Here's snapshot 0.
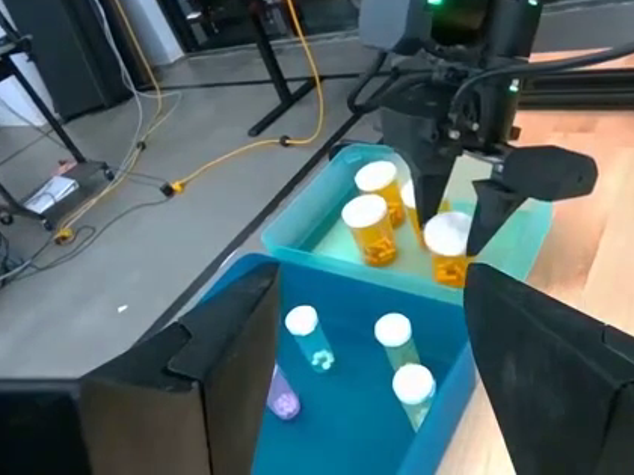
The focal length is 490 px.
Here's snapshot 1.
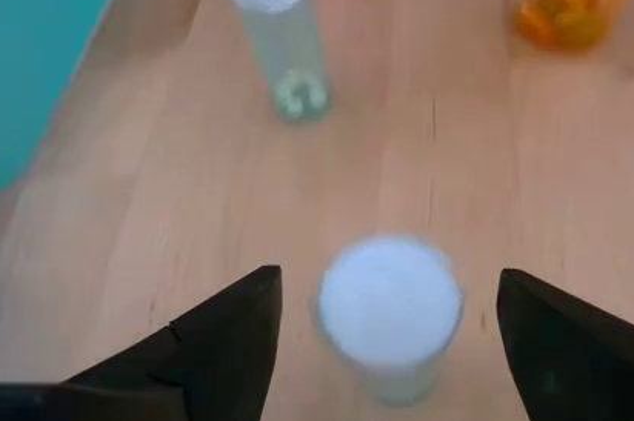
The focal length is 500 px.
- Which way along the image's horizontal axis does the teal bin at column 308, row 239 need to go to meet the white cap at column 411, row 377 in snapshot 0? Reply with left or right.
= right
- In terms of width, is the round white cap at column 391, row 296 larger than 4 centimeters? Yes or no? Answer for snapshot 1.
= No.
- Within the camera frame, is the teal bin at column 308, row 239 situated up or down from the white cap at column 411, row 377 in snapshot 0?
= up
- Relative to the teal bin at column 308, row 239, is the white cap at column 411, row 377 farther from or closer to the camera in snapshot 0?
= closer
